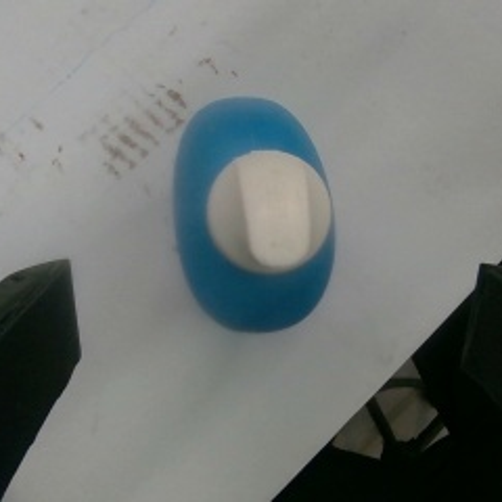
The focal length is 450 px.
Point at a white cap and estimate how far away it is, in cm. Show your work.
Location: (268, 199)
Endpoints: (208, 212), (331, 212)
Size in pixels = 331 - 208 = 123 px
Real size ~ 3.2 cm
Depth = focal length * real size / size in pixels = 450 * 3.2 / 123 = 11.7 cm
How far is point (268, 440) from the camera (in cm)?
29.8
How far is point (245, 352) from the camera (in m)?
0.30
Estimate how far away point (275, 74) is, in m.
0.32
